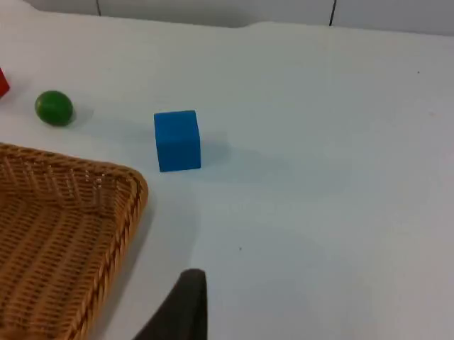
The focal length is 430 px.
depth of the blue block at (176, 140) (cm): 47.9
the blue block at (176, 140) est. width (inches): 1.9
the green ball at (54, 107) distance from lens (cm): 52.8
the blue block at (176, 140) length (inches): 2.7
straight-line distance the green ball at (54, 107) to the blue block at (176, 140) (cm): 16.7
